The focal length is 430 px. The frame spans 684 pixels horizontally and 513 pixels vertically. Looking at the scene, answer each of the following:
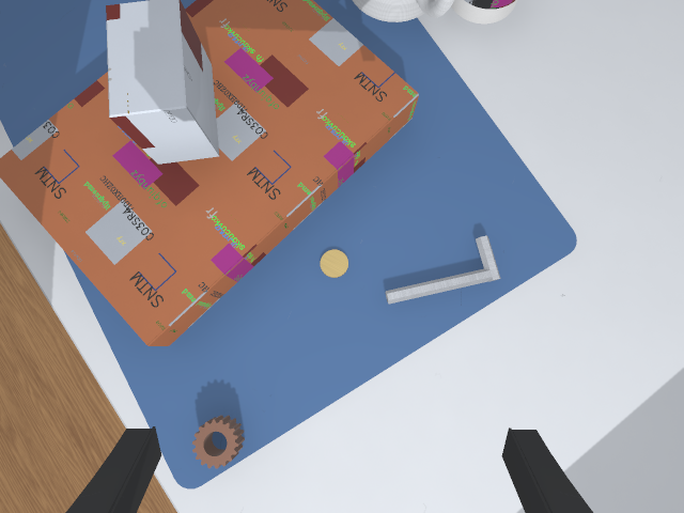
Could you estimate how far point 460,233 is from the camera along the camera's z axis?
29.8cm

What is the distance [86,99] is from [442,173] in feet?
0.81

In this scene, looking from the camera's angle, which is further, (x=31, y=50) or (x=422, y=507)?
(x=31, y=50)

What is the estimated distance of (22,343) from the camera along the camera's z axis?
3.418 feet

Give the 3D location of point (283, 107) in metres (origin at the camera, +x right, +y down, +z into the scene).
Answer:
(-0.038, -0.098, 0.283)

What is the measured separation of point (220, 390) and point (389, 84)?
22.9 centimetres

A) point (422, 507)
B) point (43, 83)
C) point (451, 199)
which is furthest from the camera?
point (43, 83)

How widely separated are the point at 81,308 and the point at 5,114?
16.0 centimetres

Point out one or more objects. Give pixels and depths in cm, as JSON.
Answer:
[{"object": "book", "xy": [228, 204], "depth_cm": 27.0}, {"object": "box", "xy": [160, 81], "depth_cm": 22.0}, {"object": "coin", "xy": [333, 263], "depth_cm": 29.2}, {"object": "gear", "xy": [208, 447], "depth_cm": 26.3}, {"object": "hex key", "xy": [452, 280], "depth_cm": 28.3}]

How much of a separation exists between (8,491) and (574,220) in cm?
127.2

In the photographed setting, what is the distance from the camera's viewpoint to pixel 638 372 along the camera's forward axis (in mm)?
280

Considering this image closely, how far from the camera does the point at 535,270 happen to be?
29.2 centimetres

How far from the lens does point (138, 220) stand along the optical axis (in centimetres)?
26.8

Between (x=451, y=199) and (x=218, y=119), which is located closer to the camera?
(x=218, y=119)

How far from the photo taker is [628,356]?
0.924ft

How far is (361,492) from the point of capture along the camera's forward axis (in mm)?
267

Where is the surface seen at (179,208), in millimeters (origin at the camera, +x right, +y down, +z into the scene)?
(-102, -30, 270)

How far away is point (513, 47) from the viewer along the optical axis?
1.072ft
